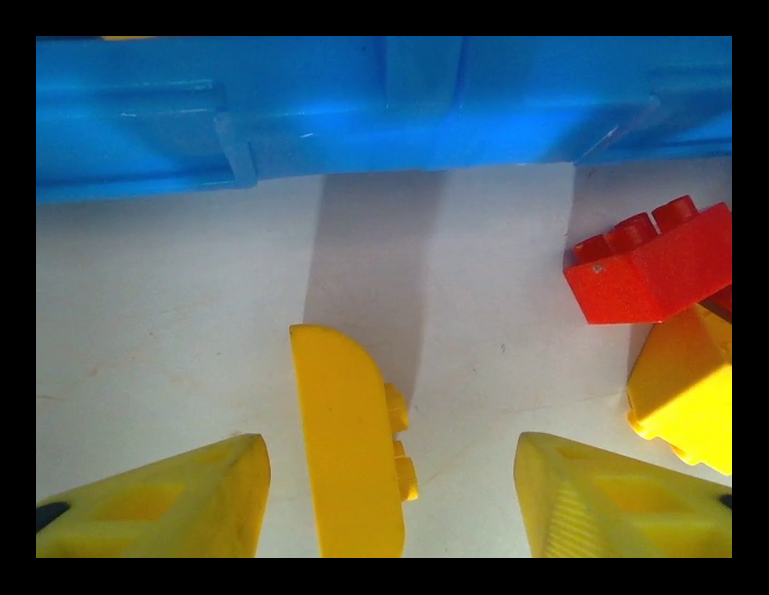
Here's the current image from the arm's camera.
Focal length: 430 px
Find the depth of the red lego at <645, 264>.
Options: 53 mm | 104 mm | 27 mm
104 mm
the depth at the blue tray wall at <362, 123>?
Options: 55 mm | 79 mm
79 mm
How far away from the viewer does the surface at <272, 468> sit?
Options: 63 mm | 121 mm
121 mm
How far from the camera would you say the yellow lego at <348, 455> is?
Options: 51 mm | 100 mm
100 mm
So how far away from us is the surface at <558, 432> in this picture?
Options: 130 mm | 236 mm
130 mm
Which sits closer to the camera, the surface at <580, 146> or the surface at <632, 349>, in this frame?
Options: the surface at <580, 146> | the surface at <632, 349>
the surface at <580, 146>
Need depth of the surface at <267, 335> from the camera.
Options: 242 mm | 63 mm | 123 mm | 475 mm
123 mm
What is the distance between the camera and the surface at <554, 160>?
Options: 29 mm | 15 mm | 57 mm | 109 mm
109 mm
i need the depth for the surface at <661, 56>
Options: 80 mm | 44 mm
80 mm
